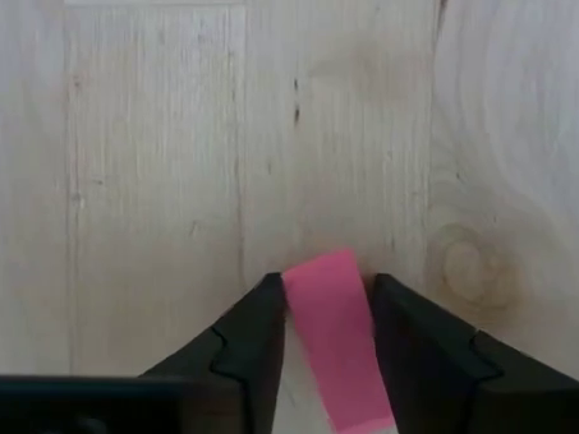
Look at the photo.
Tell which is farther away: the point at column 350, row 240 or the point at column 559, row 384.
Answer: The point at column 350, row 240
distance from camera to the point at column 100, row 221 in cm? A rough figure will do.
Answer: Roughly 10 centimetres
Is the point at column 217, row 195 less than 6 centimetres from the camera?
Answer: No
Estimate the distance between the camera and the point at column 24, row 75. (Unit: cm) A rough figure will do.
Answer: Roughly 9 centimetres
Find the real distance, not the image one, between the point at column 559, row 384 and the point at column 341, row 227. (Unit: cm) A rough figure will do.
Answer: Roughly 5 centimetres
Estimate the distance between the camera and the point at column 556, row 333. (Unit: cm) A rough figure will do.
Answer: Roughly 10 centimetres
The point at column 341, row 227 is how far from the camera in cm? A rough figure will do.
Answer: Roughly 10 centimetres
